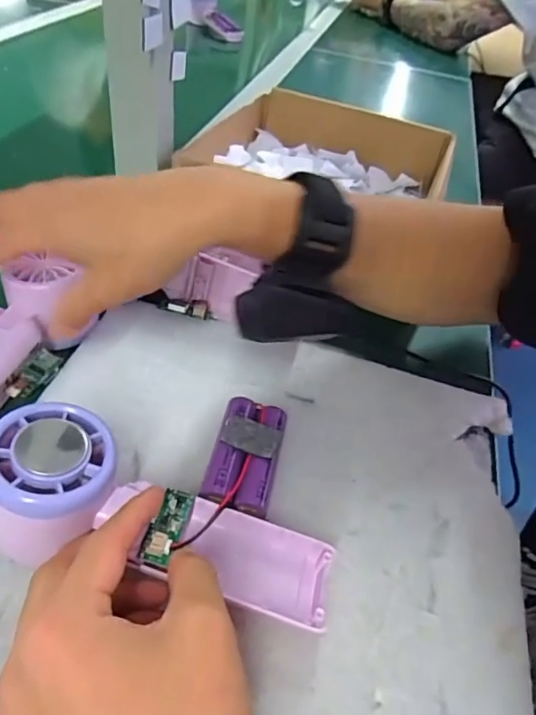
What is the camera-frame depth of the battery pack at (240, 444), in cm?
29.2
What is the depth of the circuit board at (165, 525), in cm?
24.4
